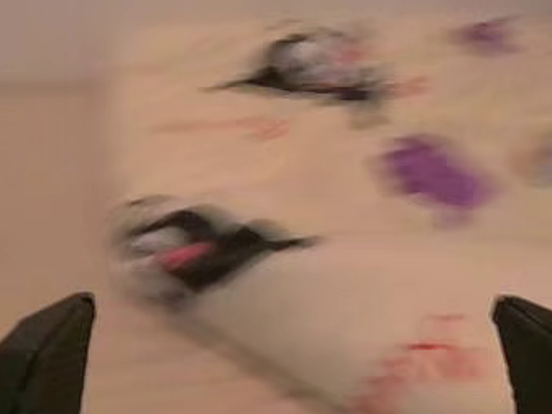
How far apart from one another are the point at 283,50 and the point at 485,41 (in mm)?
271

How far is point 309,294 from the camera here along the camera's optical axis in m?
0.445

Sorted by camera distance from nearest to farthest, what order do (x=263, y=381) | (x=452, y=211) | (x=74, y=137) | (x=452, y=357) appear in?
(x=452, y=357)
(x=263, y=381)
(x=452, y=211)
(x=74, y=137)

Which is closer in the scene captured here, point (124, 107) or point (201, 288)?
point (201, 288)

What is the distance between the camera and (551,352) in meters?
0.094

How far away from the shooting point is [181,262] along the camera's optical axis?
1.639 ft

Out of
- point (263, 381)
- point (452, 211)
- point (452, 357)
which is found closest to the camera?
point (452, 357)

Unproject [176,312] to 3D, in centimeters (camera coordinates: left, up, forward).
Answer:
(8.2, -8.7, 53.9)

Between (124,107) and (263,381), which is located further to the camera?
(124,107)

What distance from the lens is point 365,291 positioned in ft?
1.428

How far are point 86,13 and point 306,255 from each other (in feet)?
1.779

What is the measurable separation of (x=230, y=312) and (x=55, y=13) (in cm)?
53.8

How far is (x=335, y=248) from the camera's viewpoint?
456mm

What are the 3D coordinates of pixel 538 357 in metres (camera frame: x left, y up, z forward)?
(-0.038, -0.022, 0.099)

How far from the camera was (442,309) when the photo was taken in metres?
0.420

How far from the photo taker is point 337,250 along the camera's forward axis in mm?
454

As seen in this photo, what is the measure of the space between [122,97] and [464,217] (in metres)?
0.432

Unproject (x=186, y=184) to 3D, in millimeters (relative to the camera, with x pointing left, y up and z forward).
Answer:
(83, 20, 614)

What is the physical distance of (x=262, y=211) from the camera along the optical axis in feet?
1.819

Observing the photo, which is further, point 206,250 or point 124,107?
point 124,107

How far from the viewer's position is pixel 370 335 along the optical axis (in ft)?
1.388

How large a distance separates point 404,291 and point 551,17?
0.702 m

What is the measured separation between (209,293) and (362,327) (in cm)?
11.8
